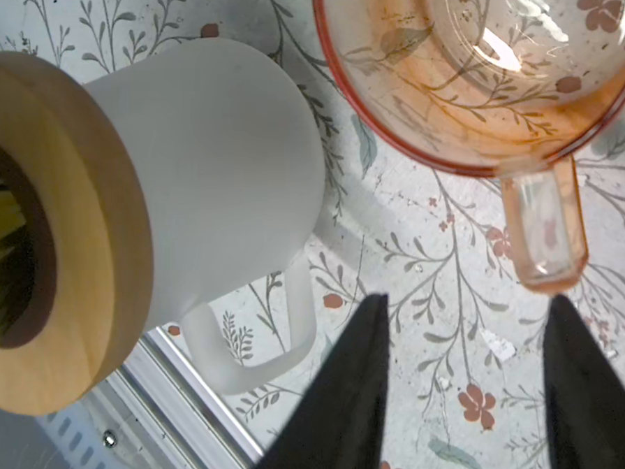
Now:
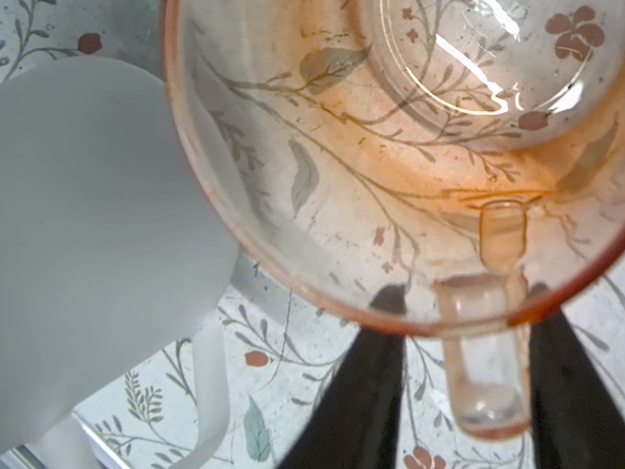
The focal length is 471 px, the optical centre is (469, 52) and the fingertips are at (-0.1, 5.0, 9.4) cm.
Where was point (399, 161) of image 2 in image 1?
[456, 122]
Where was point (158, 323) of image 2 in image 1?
[265, 245]
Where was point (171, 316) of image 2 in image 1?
[273, 243]
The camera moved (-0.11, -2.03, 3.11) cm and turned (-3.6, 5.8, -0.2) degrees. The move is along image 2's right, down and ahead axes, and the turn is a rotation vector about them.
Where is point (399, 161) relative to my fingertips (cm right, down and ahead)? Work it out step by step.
In image 1: (456, 122)
Lens distortion: small
Corrected for the turn = (456, 122) rotated by (3.6, -5.8, 0.2) degrees = (408, 92)
Parallax in y = 92 − 161 = -69 px
Pixels from centre = 92 − 52 = 40 px
Depth = (focal length × move down − pixels from centre × move ahead) / parallax = (471 × (-2.03) − 40 × 3.11) / (-69) = (-956.13 − 124.4) / (-69) = -1080.53 / (-69) = 15.7 cm
Right of the camera ≈ -2.3 cm
Down from the camera ≈ 3.4 cm
From the fingertips = (right, down, depth) − fingertips = (-2.3, 3.4, 15.7) − (-0.1, 5.0, 9.4) = (-2.2, -1.6, 6.3) cm
Between the fingers? no
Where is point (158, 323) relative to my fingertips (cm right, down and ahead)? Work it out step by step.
In image 1: (265, 245)
Lens distortion: small
Corrected for the turn = (265, 245) rotated by (3.6, -5.8, 0.2) degrees = (211, 219)
Parallax in y = 219 − 323 = -104 px
Pixels from centre = 219 − 52 = 167 px
Depth = (focal length × move down − pixels from centre × move ahead) / parallax = (471 × (-2.03) − 167 × 3.11) / (-104) = (-956.13 − 519.37) / (-104) = -1475.5 / (-104) = 14.2 cm
Right of the camera ≈ -9.4 cm
Down from the camera ≈ 7.7 cm
From the fingertips = (right, down, depth) − fingertips = (-9.4, 7.7, 14.2) − (-0.1, 5.0, 9.4) = (-9.3, 2.7, 4.8) cm
Between the fingers? no
